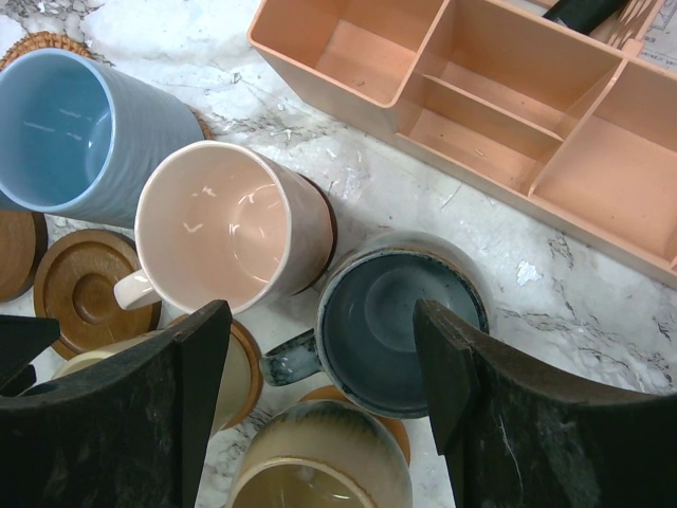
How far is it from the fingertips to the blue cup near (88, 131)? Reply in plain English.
The blue cup near (88, 131) sits 0.26 metres from the gripper's fingertips.

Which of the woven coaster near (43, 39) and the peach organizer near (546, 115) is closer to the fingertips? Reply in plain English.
For the peach organizer versus the woven coaster near (43, 39), the item nearer the tool tip is the peach organizer.

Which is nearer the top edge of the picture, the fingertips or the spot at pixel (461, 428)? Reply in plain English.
The fingertips are nearer the top of the picture than the spot at pixel (461, 428).

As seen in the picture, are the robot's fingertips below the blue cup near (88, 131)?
Yes.

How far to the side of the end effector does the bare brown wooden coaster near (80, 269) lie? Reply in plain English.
Relative to the jaws, the side-to-side position of the bare brown wooden coaster near (80, 269) is 0.20 metres to the left.

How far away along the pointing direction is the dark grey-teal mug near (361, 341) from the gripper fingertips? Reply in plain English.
The approach depth from the fingertips to the dark grey-teal mug near (361, 341) is about 0.03 metres.

